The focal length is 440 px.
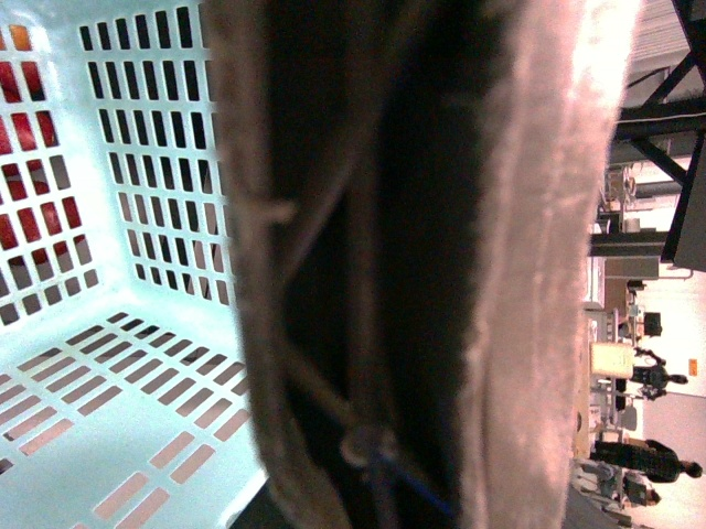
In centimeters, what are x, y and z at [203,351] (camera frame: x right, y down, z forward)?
(-10.0, 5.4, 29.6)

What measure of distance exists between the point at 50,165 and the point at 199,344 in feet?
0.479

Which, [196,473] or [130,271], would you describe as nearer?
[196,473]

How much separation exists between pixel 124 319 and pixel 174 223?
86 mm

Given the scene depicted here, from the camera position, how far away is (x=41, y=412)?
0.243 metres

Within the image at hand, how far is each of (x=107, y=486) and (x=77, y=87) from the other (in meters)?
0.232

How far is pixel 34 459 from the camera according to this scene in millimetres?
219

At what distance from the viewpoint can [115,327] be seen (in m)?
0.312

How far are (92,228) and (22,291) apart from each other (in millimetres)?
58

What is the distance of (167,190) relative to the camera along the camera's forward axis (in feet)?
0.932

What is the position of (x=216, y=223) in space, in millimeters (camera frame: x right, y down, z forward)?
(-89, -31, 288)

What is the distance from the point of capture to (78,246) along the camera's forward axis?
0.304 meters

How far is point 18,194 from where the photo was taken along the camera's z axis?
10.52 inches

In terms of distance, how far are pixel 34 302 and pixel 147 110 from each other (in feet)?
0.477

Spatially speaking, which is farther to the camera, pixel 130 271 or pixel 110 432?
pixel 130 271

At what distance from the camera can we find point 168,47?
24.7 cm

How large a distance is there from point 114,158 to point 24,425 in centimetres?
17.7

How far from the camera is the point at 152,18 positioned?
242 millimetres

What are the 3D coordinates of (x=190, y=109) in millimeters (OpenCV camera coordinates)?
(-94, -94, 254)

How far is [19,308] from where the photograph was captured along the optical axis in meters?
0.276
